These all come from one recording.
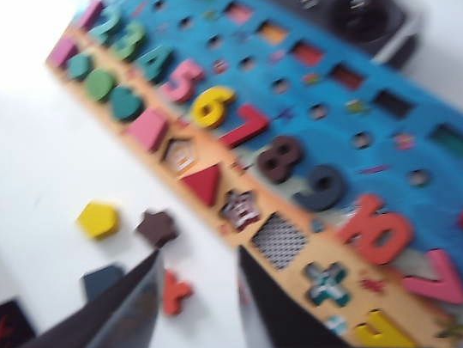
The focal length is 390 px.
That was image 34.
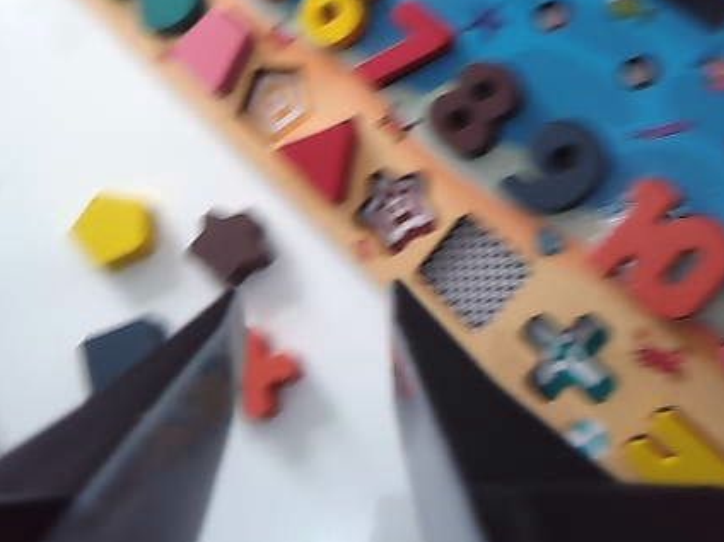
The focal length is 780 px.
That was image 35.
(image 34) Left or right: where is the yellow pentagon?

Left.

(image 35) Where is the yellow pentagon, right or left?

Left.

